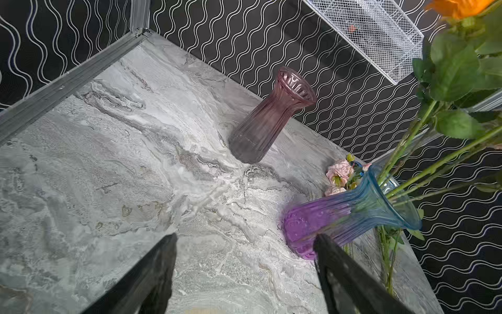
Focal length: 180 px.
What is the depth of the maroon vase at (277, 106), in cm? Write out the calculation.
True span ≈ 22.7 cm
Opposite edges: (232, 154), (303, 79)
Span in pixels = √((303 − 232)² + (154 − 79)²) = 103 px
Distance from the camera = focal length × true span ÷ span in pixels = 180 × 22.7 ÷ 103 = 39.7 cm
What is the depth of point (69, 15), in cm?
33.7
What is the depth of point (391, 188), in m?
0.297
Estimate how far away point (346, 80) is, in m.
0.675
